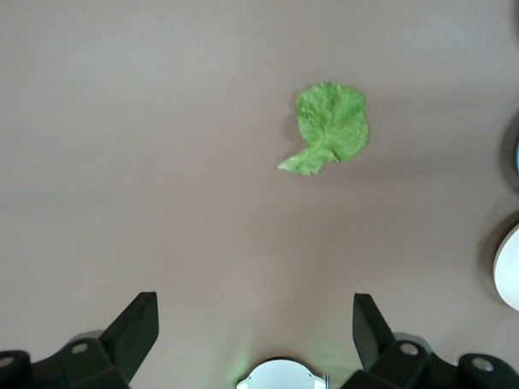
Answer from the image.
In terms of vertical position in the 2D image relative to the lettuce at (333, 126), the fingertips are further down.
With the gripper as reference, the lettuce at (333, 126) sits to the right.
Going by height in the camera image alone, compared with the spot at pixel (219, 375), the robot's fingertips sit higher.
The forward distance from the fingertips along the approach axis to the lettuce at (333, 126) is 36.6 centimeters.
